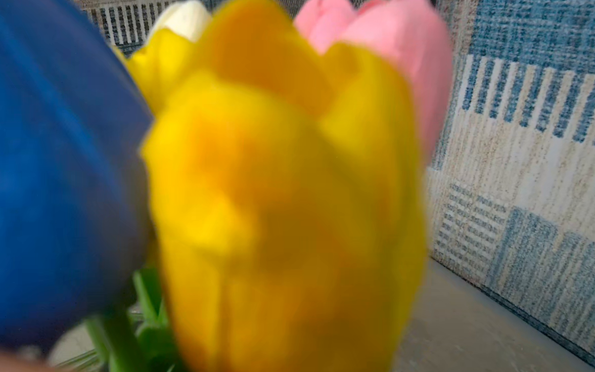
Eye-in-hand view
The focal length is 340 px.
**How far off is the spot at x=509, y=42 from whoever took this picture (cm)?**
around 39.6 cm

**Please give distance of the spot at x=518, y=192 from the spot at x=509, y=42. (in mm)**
around 153 mm

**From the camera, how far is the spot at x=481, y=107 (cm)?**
around 44.1 cm

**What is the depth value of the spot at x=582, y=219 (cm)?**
around 40.7 cm

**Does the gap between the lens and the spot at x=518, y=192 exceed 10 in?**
yes

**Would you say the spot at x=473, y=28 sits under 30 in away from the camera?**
yes

